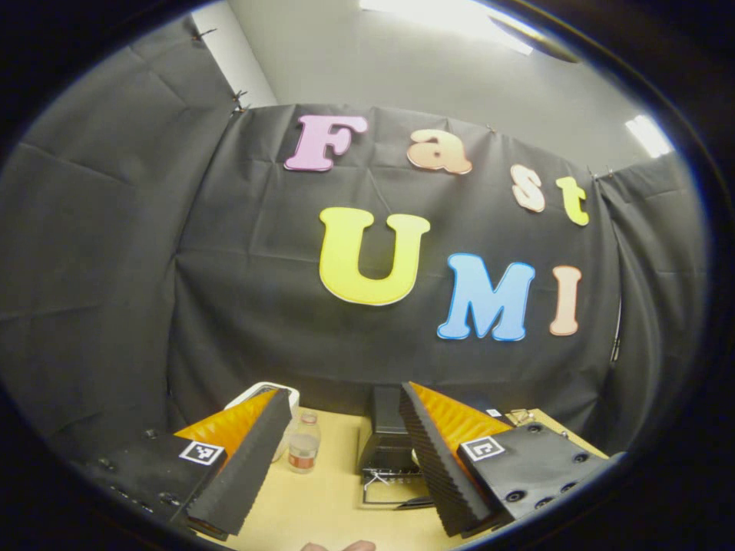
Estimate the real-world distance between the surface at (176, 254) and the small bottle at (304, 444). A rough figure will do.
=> 77 cm.
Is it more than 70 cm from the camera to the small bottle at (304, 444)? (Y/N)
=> N.
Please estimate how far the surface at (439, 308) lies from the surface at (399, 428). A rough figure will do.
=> 46 cm.
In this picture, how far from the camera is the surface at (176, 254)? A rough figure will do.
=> 65 cm.
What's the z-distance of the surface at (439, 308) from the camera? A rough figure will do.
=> 76 cm.
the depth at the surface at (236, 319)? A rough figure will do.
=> 71 cm.
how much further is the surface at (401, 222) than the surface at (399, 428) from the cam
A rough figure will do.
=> 40 cm.
